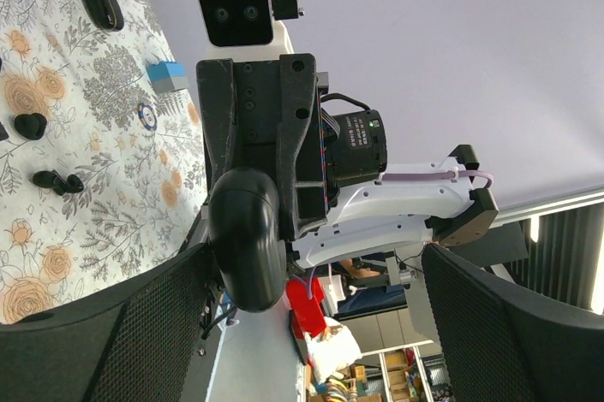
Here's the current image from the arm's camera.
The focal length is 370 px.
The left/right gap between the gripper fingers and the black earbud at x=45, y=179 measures 8.9 inches to the left.
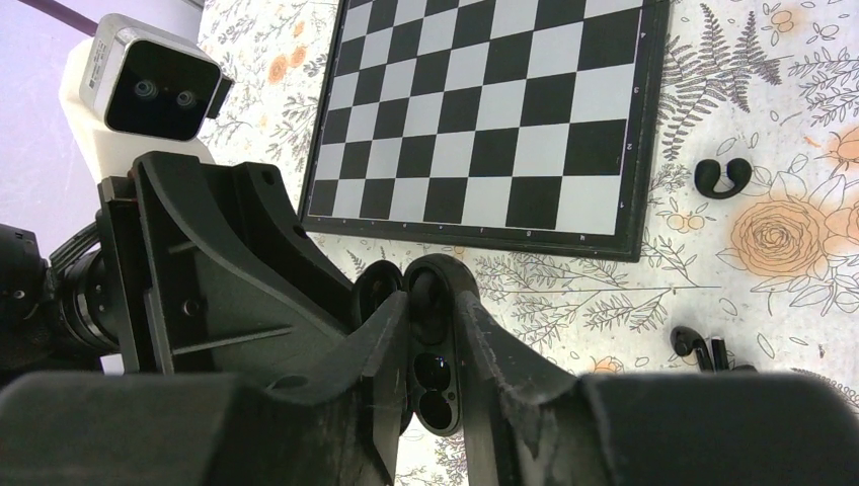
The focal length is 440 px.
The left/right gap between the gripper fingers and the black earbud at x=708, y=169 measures 6.0 inches to the right.
